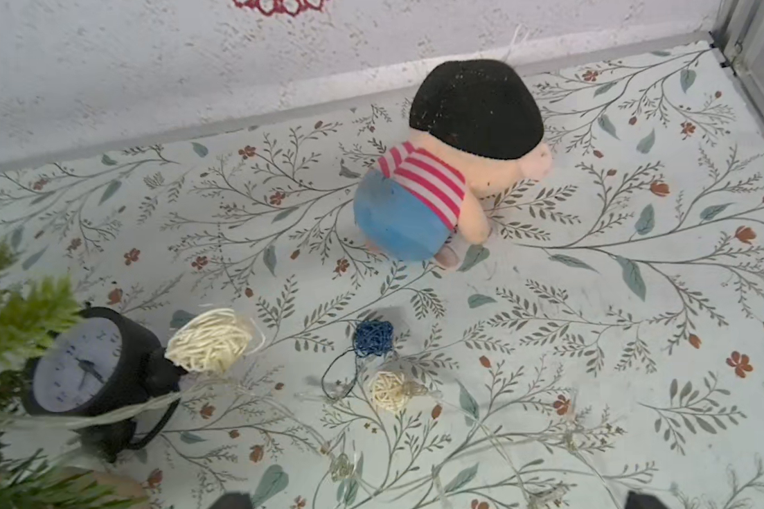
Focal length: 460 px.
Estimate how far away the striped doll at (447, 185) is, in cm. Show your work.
True size ~ 16.1 cm
Edges: (401, 259), (517, 76)
Size in the image = sqrt((517 - 401)**2 + (259 - 76)**2) = 217 px
Depth = focal length * true size / size in the image = 460 * 16.1 / 217 = 34.1 cm
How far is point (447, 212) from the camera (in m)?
0.362
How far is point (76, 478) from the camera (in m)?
0.196
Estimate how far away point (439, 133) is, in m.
0.363
